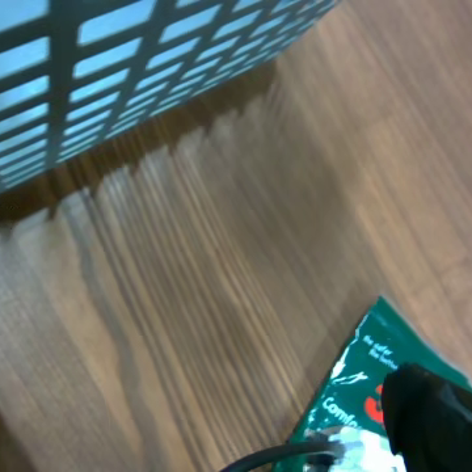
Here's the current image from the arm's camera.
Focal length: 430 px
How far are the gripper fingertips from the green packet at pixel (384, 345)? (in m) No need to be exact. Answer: roughly 0.32 m
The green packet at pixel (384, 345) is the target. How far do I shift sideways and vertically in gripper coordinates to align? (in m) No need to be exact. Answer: right 0.17 m, down 0.17 m
